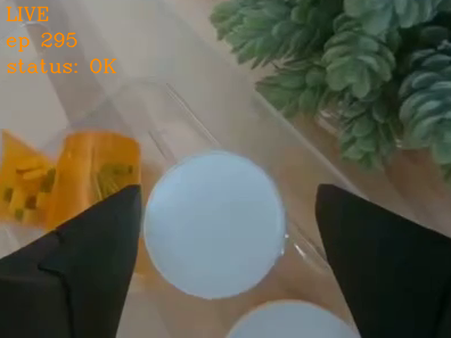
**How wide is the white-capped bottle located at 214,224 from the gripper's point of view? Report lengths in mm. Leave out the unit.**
43

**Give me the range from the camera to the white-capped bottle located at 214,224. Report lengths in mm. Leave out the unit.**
112

